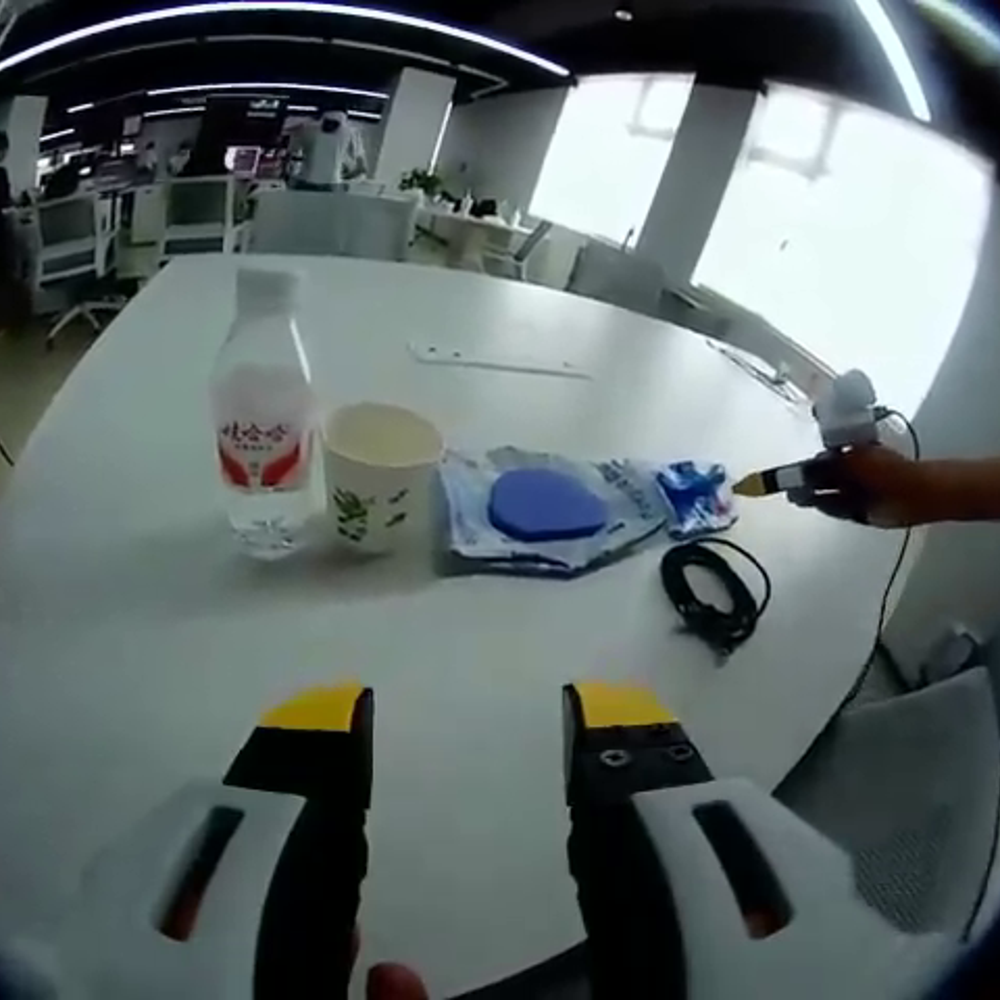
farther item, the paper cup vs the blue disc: The blue disc.
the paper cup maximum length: 0.094 metres.
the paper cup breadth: 0.062 metres.
